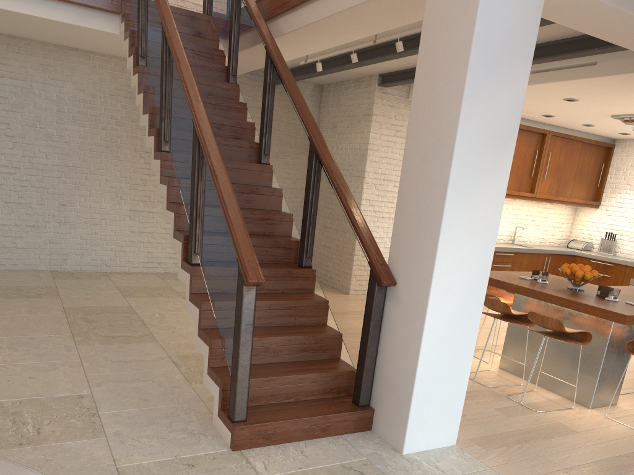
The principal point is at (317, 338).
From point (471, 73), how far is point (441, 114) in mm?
248

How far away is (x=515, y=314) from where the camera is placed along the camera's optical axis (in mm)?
4649

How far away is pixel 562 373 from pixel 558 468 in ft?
5.04

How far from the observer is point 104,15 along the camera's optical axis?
5694 millimetres

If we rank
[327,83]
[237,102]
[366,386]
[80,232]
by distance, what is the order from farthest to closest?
[327,83] → [80,232] → [237,102] → [366,386]

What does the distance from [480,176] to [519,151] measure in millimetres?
6036

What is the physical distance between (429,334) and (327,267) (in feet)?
3.67

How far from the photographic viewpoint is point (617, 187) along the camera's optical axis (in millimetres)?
9170

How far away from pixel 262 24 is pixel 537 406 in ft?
13.5

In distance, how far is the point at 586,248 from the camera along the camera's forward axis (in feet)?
31.3

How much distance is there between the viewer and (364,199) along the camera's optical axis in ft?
25.2

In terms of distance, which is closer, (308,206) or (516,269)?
(308,206)

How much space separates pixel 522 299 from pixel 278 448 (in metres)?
3.02

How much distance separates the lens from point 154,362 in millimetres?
4499

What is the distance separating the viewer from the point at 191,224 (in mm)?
3786

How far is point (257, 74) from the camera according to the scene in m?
4.98

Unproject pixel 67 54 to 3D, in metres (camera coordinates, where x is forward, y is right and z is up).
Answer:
(6.81, -3.14, 3.58)

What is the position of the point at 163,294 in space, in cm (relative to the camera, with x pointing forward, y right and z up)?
(684, -194, 55)

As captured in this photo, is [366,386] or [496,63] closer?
[496,63]

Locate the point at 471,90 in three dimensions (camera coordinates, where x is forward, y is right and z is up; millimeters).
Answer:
(2828, 809, 1298)

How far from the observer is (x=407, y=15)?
13.4 ft

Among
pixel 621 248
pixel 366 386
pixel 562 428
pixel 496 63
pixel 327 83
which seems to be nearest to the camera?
pixel 496 63
